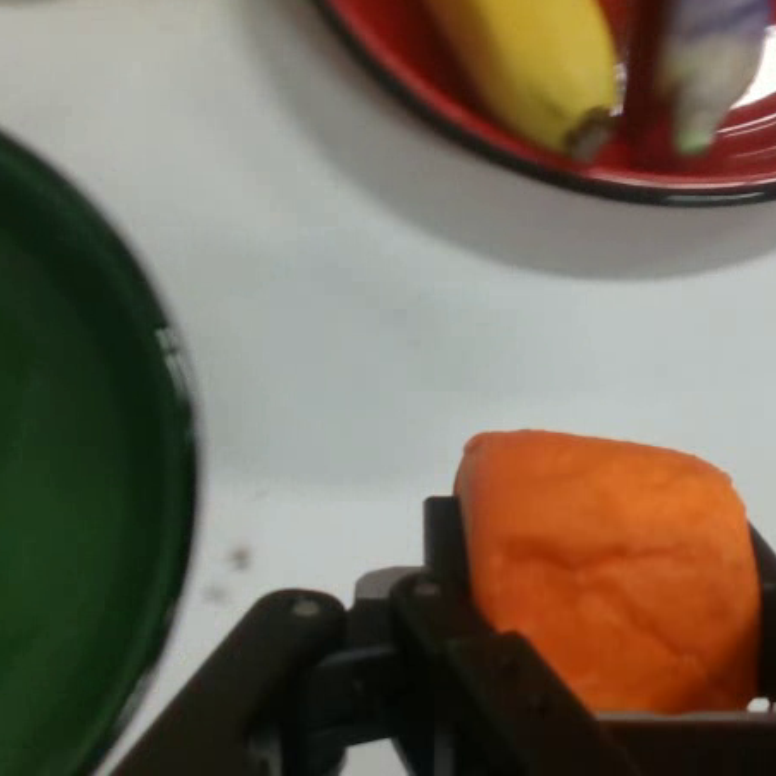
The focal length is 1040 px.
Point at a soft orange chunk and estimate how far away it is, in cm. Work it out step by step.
Location: (610, 574)
Edges: (469, 568), (759, 575)
Apparent size = √((759 - 469)² + (575 - 568)²) = 290 px
Physical size ≈ 3.9 cm
Depth = focal length · physical size / apparent size = 1040 · 3.9 / 290 = 14.0 cm
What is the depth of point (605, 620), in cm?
13.7
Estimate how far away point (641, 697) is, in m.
0.133
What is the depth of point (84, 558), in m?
0.286
